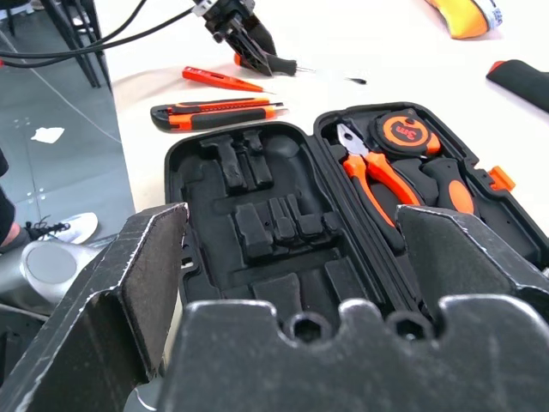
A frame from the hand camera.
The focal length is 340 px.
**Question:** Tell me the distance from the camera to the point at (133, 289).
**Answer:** 61 millimetres

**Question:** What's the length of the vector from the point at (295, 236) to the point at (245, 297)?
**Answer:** 64 millimetres

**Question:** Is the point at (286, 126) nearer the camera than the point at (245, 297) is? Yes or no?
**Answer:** No

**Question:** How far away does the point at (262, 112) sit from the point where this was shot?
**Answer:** 383 millimetres

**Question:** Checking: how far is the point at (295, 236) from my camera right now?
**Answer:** 276 millimetres

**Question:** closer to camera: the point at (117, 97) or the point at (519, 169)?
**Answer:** The point at (519, 169)

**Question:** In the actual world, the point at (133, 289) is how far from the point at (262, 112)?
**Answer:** 343 millimetres

